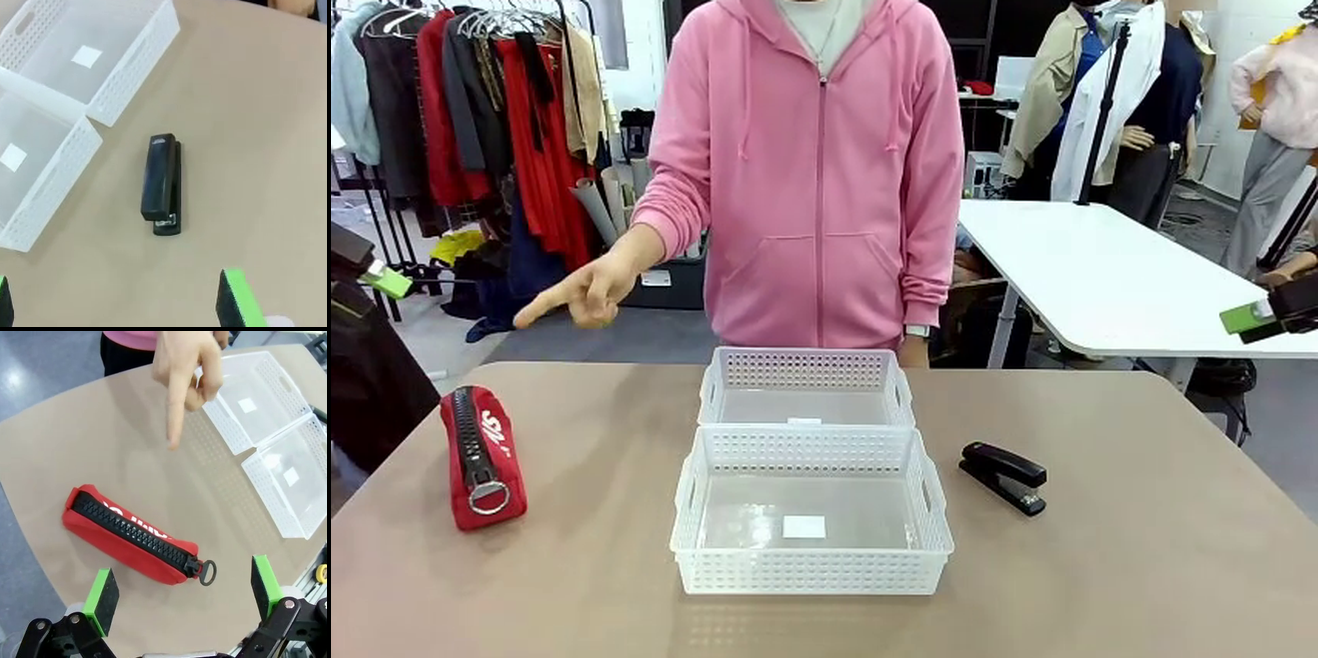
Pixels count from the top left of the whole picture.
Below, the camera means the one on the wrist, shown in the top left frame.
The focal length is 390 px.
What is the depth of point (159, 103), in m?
0.532
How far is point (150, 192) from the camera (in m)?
0.422
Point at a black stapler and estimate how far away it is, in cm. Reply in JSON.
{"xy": [162, 183], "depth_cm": 42.2}
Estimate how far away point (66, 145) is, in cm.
48.3
